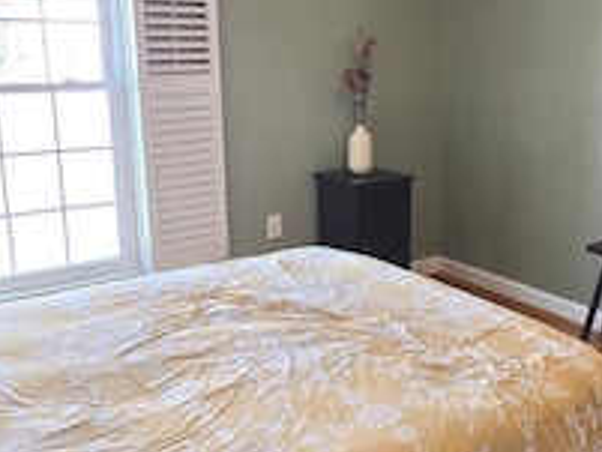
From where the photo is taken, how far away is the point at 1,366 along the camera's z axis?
2.02 m

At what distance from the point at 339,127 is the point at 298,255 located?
1.49 m

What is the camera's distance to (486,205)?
4.24 meters

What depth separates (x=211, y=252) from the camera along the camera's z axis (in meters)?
3.85

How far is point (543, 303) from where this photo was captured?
3963 mm

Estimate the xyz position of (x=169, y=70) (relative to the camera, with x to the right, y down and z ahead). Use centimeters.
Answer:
(-53, -68, 357)

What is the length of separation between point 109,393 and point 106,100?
1.97m

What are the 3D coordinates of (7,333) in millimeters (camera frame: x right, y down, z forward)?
(-728, 280, 2198)

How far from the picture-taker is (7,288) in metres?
3.50

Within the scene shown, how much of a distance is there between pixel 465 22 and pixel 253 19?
119 centimetres

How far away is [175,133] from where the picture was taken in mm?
3640

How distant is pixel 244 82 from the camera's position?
382 cm

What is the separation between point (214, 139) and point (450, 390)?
7.40 feet

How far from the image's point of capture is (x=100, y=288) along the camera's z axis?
252cm

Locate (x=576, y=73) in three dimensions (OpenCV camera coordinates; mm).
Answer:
(1349, -742, 3558)

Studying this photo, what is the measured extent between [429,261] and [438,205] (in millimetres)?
358

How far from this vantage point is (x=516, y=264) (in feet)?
13.5

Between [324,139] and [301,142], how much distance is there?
14cm
